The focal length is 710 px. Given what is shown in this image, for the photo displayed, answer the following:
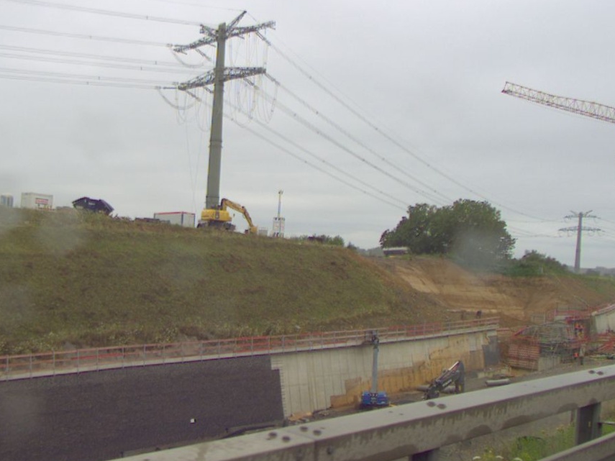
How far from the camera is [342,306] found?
76.9 m

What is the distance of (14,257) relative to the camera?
5267cm

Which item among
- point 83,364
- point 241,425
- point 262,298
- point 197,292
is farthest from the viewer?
point 262,298

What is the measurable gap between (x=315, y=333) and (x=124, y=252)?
1949 centimetres

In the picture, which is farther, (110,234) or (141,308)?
(110,234)

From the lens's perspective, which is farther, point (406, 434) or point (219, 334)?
point (219, 334)

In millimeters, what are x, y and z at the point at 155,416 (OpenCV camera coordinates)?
(-10332, 12279, 47670)

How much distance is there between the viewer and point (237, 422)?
2119 inches

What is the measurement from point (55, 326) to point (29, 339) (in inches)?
115

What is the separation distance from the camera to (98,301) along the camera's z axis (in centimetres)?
5351

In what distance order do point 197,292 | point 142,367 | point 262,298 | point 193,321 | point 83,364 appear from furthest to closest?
point 262,298, point 197,292, point 193,321, point 142,367, point 83,364

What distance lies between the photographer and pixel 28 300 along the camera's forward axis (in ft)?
161

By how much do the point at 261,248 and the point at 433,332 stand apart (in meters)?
20.1

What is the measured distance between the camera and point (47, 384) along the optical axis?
41.8 metres

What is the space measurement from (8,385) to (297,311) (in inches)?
1369

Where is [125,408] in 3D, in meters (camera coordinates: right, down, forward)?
(-11.99, 11.47, 45.90)

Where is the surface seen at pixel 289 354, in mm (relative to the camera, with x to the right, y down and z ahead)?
(-1498, 10083, 60567)

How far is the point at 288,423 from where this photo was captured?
57.3 m

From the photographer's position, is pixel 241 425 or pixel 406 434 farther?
pixel 241 425

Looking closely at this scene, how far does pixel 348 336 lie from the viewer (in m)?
66.7

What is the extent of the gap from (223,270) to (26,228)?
64.6ft

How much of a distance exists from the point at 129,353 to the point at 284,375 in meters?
14.6

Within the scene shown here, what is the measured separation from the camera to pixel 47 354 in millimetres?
44685
